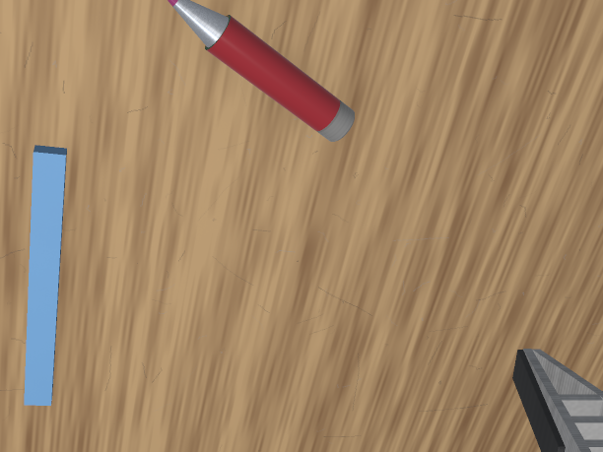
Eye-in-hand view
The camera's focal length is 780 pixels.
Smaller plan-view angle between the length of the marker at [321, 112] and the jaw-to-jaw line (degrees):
40°
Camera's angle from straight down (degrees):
32°
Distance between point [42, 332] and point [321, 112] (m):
0.175 m
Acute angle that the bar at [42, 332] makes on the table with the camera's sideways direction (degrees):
79°
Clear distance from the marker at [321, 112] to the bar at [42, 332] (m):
0.077 m
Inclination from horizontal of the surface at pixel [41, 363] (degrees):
0°
